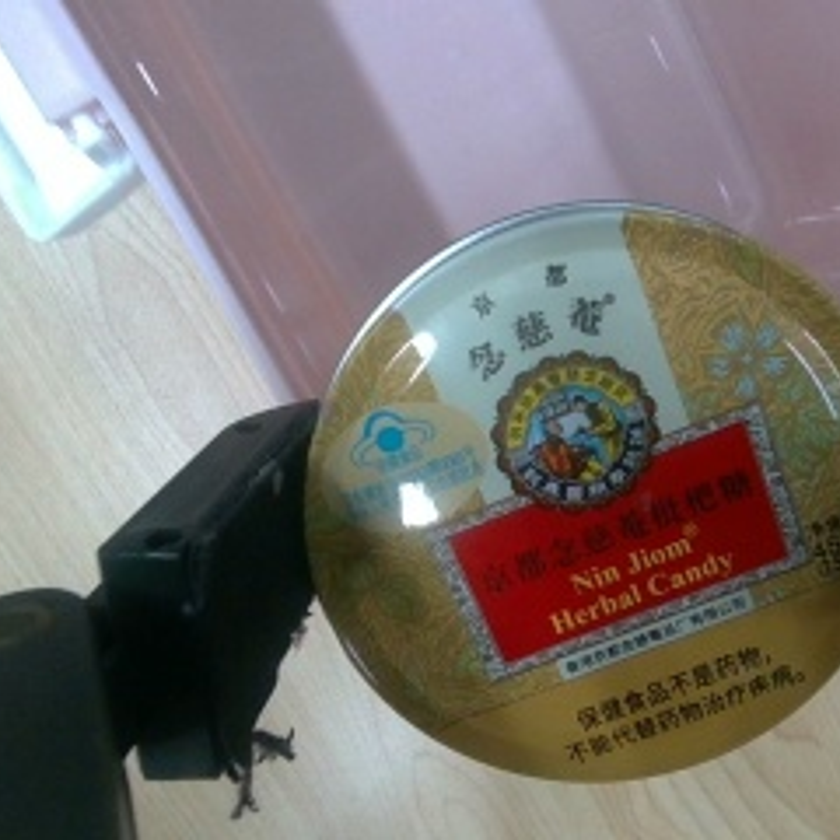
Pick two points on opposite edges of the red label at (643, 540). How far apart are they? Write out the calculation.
Physical size ≈ 3.3 cm
Edges: (481, 605), (767, 491)
Size in pixels = √((767 − 481)² + (605 − 491)²) = 308 px
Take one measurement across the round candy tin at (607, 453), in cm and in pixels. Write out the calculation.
Physical size ≈ 6.3 cm
Edges: (607, 204), (607, 778)
Size in pixels = 778 − 204 = 574 px
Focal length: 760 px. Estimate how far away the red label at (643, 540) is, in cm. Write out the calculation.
Depth = focal length × physical size / size in pixels = 760 × 3.3 / 308 = 8.1 cm
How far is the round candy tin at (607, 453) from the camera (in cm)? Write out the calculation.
Depth = focal length × physical size / size in pixels = 760 × 6.3 / 574 = 8.3 cm
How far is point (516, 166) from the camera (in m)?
0.242
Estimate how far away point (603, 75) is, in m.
0.242
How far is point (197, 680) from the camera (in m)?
0.067
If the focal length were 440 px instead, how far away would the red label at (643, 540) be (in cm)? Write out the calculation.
Depth = focal length × physical size / size in pixels = 440 × 3.3 / 308 = 4.7 cm
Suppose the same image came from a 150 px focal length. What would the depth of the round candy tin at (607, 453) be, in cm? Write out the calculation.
Depth = focal length × physical size / size in pixels = 150 × 6.3 / 574 = 1.6 cm
